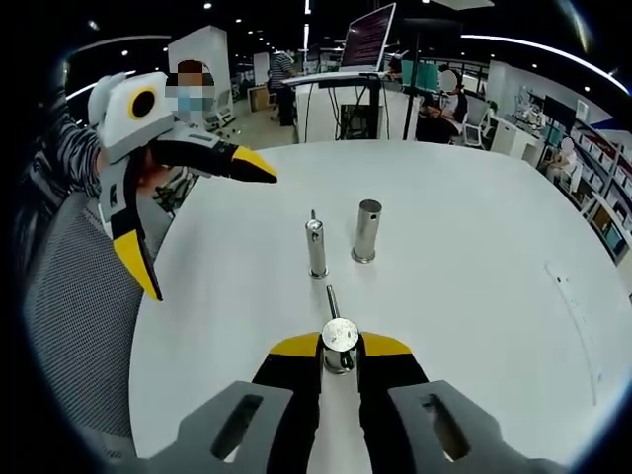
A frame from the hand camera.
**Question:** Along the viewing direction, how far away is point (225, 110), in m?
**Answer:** About 2.768 metres.

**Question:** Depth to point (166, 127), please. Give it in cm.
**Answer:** About 12.7 centimetres.

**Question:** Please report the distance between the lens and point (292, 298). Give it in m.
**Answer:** About 0.186 metres.

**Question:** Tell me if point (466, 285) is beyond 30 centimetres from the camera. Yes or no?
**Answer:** No.

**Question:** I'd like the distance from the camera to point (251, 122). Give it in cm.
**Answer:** About 343.7 centimetres.

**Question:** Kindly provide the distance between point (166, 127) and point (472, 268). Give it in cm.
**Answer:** About 35.5 centimetres.

